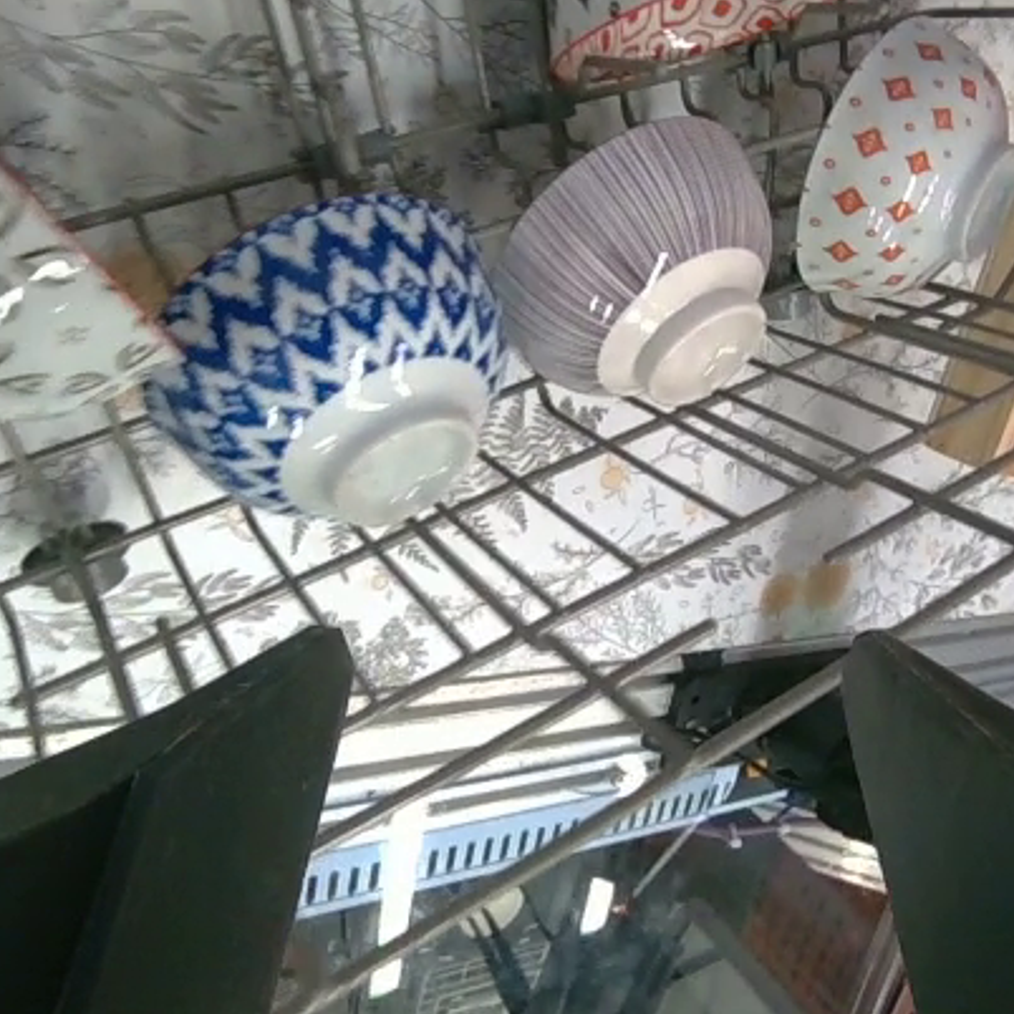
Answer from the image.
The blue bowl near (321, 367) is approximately 3.7in in width.
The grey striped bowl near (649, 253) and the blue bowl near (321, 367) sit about 4.5in from each other.
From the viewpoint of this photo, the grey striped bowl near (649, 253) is 12.5in away.
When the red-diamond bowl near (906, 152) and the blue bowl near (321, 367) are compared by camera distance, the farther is the red-diamond bowl.
